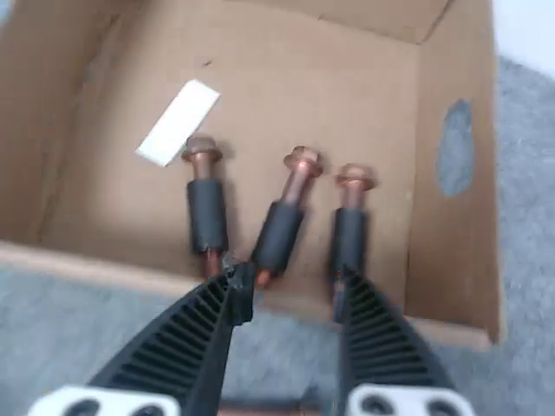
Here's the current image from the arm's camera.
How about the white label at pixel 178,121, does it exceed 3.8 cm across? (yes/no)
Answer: No
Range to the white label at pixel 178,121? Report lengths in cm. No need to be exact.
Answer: 21
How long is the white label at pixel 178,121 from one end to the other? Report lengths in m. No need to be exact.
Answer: 0.05
